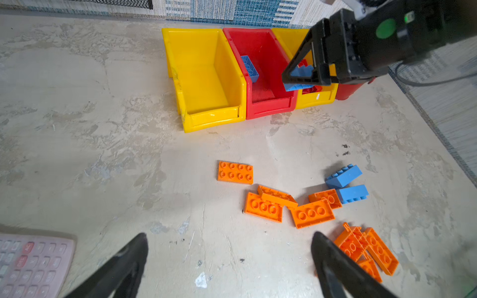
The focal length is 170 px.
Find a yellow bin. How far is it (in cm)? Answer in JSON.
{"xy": [204, 70], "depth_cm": 38.8}
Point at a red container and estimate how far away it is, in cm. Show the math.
Location: (254, 42)
Endpoints: (252, 29), (273, 113)
Span in the image = sqrt((273 - 252)**2 + (113 - 29)**2) = 87 px
Real span ~ 18.3 cm
Depth = focal length * real span / span in the image = 170 * 18.3 / 87 = 35.8 cm
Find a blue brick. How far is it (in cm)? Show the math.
Location: (341, 178)
Endpoints: (328, 186), (358, 167)
Span in the image = sqrt((358 - 328)**2 + (186 - 167)**2) = 36 px
Real span ~ 7.1 cm
Depth = focal length * real span / span in the image = 170 * 7.1 / 36 = 33.5 cm
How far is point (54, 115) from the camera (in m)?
0.280
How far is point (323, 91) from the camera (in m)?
0.416
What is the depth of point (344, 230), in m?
0.300
